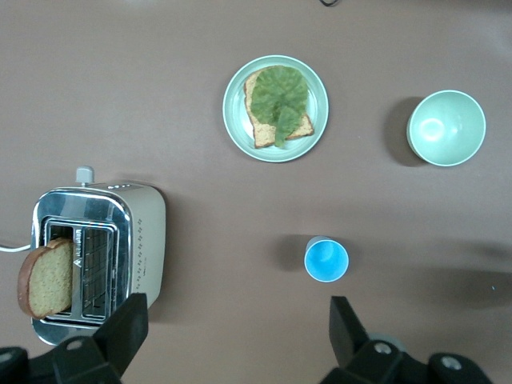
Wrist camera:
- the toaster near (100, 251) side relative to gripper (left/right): Left.
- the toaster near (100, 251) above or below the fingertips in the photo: Above.
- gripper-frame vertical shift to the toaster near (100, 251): 6 centimetres down.
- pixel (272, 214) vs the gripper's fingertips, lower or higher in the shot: Higher.
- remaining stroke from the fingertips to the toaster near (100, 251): 35 centimetres.
